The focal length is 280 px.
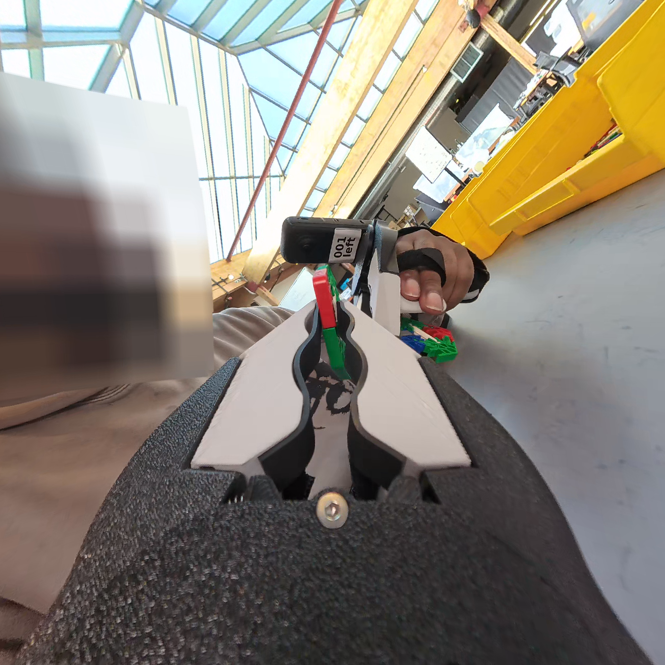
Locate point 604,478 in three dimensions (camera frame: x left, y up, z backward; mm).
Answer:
(-123, -66, -126)

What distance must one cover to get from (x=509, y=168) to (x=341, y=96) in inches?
212.51

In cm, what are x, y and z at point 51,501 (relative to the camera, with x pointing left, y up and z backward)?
(22.2, -13.3, -22.1)

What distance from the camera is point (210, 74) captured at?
4.910m

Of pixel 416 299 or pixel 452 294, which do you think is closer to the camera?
pixel 416 299

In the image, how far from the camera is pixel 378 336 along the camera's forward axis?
107 mm

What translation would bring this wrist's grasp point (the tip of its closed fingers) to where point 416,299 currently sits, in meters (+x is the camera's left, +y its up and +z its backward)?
(-0.062, 0.010, -0.053)

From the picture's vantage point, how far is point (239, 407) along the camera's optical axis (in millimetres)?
77

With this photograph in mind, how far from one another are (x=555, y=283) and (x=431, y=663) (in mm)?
320

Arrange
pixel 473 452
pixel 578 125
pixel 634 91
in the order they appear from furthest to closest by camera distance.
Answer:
pixel 578 125 > pixel 634 91 > pixel 473 452

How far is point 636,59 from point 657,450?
1.073ft

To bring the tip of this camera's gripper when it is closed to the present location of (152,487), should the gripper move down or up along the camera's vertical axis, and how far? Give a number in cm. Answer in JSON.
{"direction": "down", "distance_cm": 4.7}

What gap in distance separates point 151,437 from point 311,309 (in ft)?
0.247

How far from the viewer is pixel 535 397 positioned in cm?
19.0

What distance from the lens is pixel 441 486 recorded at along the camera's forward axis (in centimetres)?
6.0

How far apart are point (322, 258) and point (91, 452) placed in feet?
0.918

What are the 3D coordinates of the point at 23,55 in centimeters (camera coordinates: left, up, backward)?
(320.0, 286.6, -288.8)

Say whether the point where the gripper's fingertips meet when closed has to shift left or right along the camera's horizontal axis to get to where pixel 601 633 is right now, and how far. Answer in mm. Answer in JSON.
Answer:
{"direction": "right", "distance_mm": 40}

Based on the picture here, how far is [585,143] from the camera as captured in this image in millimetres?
437

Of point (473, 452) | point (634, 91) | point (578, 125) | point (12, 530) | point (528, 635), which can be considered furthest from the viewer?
point (578, 125)

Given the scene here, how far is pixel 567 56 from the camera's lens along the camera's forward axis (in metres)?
2.680

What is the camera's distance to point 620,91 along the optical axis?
235 millimetres

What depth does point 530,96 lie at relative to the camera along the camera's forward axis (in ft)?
15.611

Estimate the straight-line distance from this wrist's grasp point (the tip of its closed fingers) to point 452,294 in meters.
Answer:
0.150

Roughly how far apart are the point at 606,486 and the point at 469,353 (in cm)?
19.5

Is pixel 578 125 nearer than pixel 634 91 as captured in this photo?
No

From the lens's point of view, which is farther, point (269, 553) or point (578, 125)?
point (578, 125)
